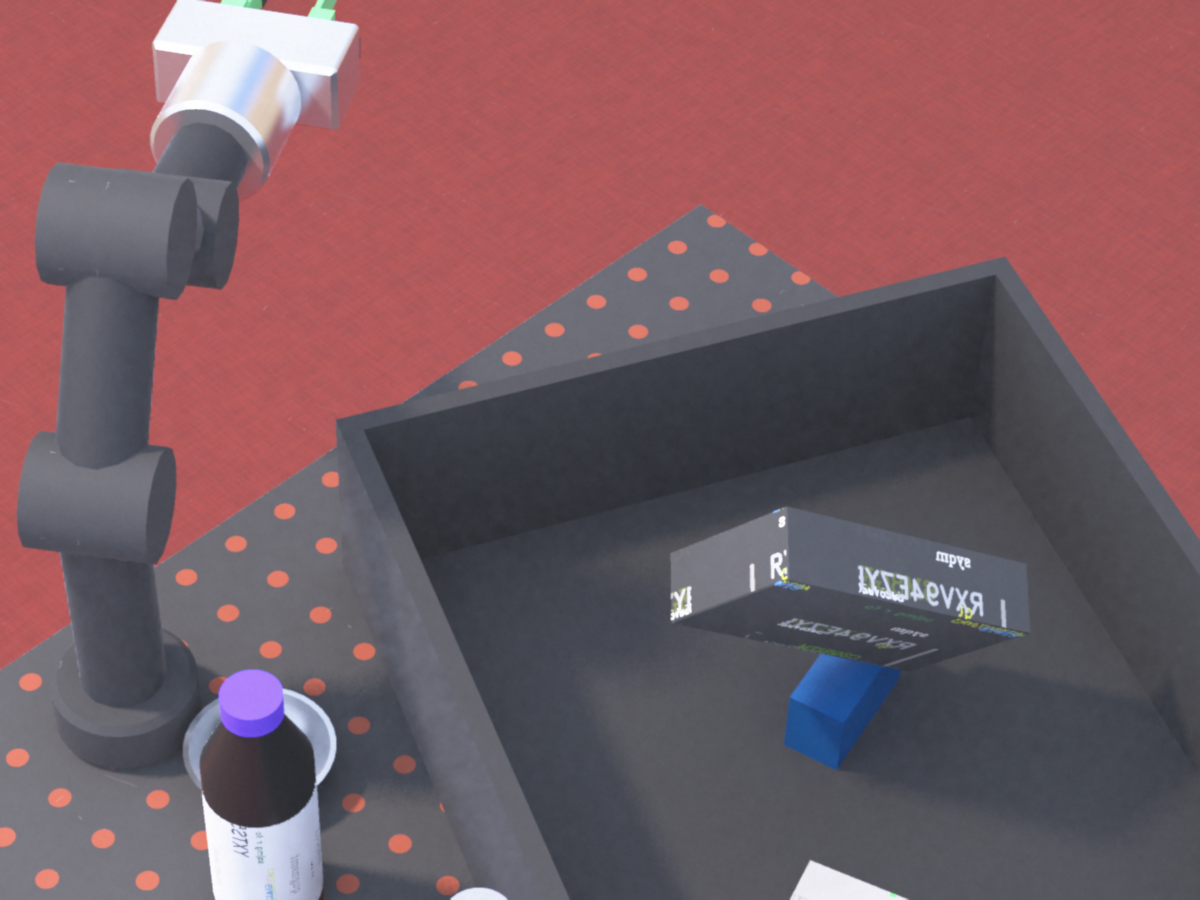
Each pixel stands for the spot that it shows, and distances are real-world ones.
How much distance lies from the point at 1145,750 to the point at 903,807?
0.460 ft

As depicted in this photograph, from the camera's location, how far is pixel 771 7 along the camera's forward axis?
3.507 meters

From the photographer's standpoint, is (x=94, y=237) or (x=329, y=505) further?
(x=329, y=505)

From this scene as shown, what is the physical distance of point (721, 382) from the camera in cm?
160.7

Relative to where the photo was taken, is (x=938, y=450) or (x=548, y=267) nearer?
(x=938, y=450)

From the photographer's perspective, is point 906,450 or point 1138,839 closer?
point 1138,839

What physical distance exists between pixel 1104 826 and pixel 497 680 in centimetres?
33.5

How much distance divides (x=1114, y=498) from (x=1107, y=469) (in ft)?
0.053

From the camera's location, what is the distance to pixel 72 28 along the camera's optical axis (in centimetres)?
343.6

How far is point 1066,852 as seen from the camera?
149.6 cm

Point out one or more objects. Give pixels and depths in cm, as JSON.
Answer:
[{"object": "box", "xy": [848, 591], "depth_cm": 139.7}, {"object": "block", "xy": [835, 707], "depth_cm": 150.5}]

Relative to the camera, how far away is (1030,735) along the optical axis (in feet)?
5.081

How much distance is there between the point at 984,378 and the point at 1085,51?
73.93 inches

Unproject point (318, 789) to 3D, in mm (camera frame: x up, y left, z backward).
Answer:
(-180, 149, -1513)

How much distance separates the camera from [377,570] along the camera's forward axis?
1.522m

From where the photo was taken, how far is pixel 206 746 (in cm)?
137.4

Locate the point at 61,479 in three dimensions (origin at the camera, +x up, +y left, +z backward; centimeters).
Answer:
(-1.4, 26.2, -138.9)

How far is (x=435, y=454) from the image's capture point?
61.54 inches
